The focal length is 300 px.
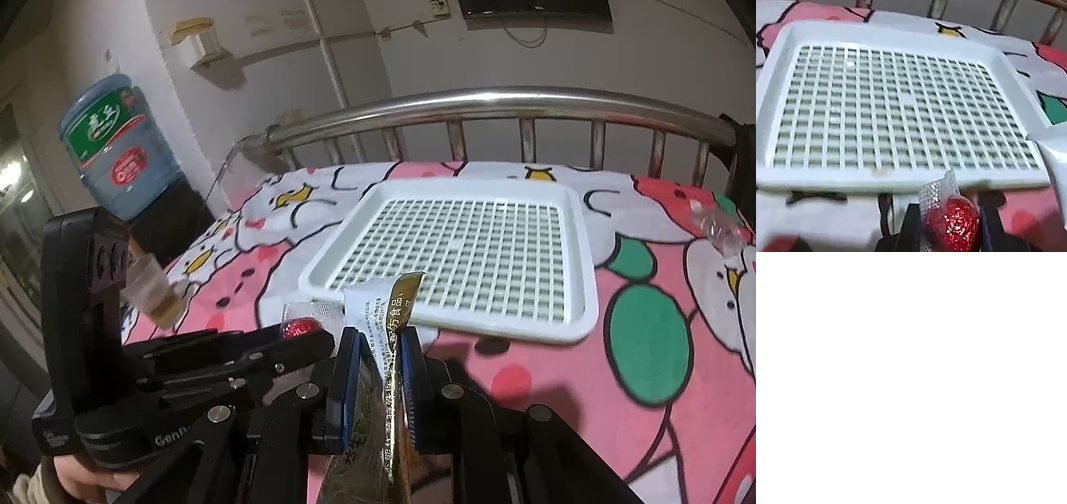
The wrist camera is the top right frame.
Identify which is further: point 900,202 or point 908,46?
point 908,46

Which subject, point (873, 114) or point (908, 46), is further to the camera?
point (908, 46)

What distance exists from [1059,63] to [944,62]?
28.5 cm

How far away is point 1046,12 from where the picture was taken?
1.62 metres

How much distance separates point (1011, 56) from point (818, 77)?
1.088ft

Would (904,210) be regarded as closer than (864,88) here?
Yes

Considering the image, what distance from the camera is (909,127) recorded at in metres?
0.29

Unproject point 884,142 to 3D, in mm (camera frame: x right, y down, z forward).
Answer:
(-25, 15, 273)

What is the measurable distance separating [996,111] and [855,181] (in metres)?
0.21

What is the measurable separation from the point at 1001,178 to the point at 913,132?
97 mm

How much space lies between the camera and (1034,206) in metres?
0.27

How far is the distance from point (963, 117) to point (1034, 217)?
13.3 centimetres

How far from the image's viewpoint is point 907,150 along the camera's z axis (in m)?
0.27

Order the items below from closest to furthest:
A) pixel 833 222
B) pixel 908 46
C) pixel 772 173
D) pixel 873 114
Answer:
pixel 772 173 < pixel 833 222 < pixel 873 114 < pixel 908 46

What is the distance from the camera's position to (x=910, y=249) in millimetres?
89

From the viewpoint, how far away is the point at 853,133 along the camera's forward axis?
0.889 ft

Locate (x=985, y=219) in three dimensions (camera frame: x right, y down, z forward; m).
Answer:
(0.027, 0.035, 0.103)

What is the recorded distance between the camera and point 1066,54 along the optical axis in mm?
584

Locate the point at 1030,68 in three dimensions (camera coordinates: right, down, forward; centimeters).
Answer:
(20.1, -10.1, 47.4)

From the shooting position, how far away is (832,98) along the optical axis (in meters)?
0.30

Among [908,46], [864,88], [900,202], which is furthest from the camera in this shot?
[908,46]

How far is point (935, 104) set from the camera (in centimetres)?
33.2
